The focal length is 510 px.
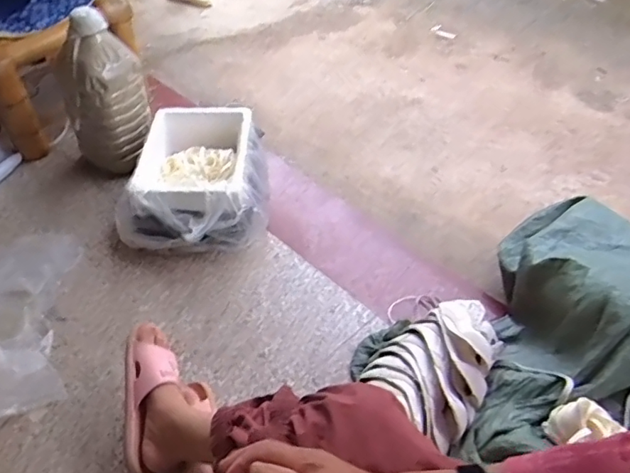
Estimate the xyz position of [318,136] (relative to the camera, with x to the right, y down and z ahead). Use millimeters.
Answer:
(8, -328, 1703)

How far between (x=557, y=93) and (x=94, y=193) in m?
1.998

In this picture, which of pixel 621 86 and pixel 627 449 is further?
pixel 621 86

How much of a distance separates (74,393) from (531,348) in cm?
86.3

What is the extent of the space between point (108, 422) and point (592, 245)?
0.974 m

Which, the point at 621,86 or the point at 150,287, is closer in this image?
the point at 150,287

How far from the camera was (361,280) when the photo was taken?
3.758 ft

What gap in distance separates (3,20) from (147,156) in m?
0.689

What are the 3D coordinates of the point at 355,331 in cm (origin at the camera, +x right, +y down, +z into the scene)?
(8.2, 19.6, 105.8)

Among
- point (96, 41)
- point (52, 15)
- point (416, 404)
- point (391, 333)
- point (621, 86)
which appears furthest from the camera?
point (621, 86)

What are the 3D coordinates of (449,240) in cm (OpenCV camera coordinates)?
(33.6, 1.0, 131.4)

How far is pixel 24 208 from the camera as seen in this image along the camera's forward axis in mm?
1277

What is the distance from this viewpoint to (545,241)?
1.071m

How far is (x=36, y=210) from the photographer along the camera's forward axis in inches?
49.92

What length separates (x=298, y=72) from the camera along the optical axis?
6.877 ft

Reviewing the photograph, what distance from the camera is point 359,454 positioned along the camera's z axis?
0.491 meters

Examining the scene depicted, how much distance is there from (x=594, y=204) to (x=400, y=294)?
43.2 cm

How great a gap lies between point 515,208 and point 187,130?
0.923 metres

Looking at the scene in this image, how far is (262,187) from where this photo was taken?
1.207 metres

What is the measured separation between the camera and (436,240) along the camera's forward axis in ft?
4.377

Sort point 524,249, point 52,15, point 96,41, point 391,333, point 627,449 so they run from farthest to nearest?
point 52,15 → point 96,41 → point 524,249 → point 391,333 → point 627,449

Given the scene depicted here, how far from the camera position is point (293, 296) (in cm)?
111.9

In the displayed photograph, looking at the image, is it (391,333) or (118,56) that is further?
(118,56)
